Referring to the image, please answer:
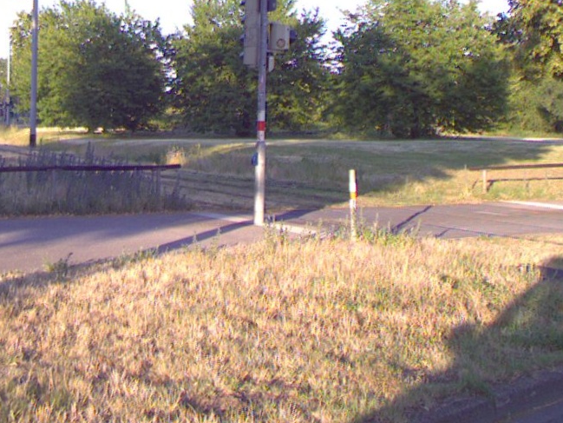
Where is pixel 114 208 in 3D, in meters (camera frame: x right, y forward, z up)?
(-2.68, 13.74, 0.03)

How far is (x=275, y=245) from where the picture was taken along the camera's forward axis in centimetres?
957

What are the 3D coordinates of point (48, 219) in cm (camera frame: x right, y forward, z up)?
(-333, 1205, -13)

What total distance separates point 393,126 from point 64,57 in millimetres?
19979

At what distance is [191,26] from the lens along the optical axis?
49.9m

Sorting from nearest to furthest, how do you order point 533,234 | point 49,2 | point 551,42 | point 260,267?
point 260,267
point 533,234
point 551,42
point 49,2

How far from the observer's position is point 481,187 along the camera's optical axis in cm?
1999

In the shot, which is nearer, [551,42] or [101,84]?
[551,42]

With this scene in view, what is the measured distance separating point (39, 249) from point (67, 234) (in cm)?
123

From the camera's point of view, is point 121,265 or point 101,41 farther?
point 101,41

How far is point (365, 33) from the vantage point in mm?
49361

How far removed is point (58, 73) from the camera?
5250 cm

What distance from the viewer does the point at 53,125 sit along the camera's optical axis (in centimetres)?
5351

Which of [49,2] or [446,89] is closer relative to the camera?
[446,89]

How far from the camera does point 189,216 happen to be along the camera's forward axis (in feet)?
43.6

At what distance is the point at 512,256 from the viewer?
33.6 feet

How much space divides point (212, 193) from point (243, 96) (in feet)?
103

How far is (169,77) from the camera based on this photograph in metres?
51.9

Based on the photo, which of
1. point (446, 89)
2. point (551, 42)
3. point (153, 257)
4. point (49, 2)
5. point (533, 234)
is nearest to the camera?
point (153, 257)

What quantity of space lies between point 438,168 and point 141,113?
1330 inches

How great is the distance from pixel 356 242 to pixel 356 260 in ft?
5.03

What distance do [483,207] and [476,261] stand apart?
8331 mm

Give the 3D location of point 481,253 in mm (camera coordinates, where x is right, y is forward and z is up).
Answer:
(2192, 10480, -424)
